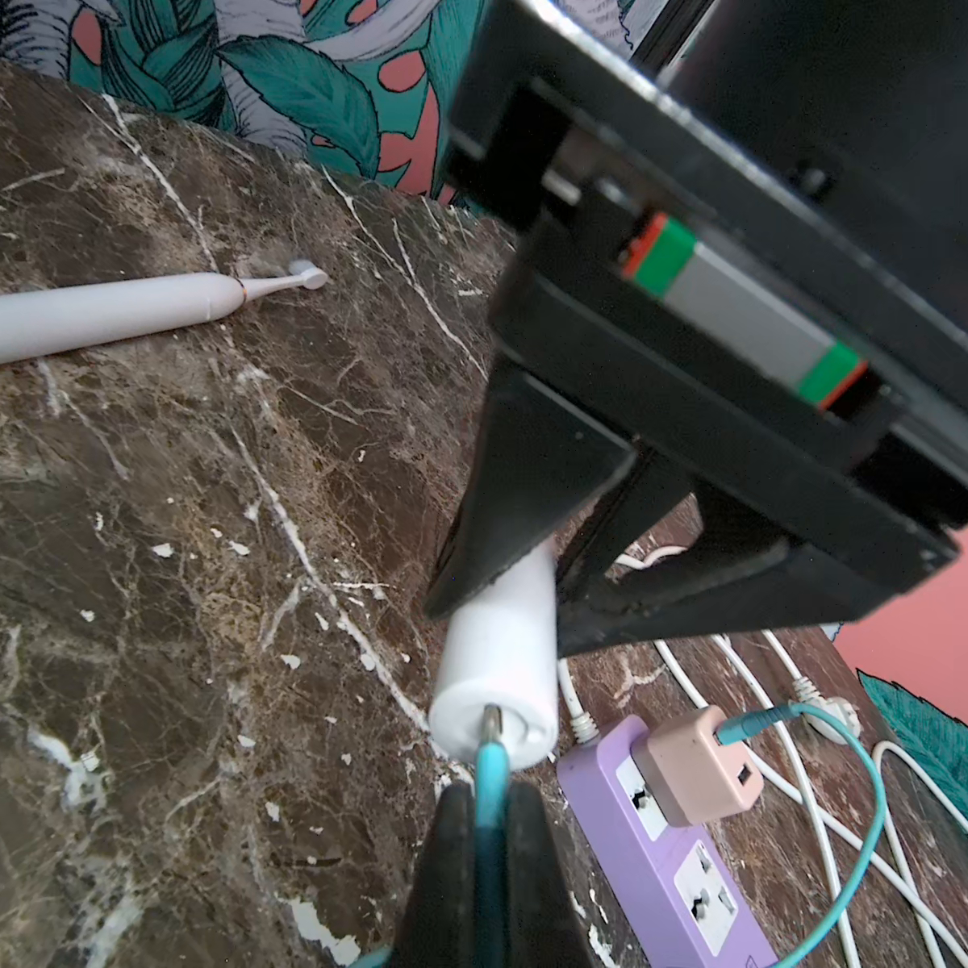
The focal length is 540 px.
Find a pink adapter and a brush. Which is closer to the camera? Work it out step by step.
Pink adapter: pixel (699, 768), depth ≈ 25.1 cm
Brush: pixel (498, 669), depth ≈ 10.0 cm
Comparison: 10.0 < 25.1
Answer: brush
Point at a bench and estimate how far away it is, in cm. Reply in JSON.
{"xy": [51, 586], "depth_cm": 20.0}
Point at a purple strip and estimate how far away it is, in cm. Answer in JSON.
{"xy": [661, 848], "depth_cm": 26.0}
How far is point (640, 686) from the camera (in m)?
0.363
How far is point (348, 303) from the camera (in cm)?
39.7
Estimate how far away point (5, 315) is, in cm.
22.0
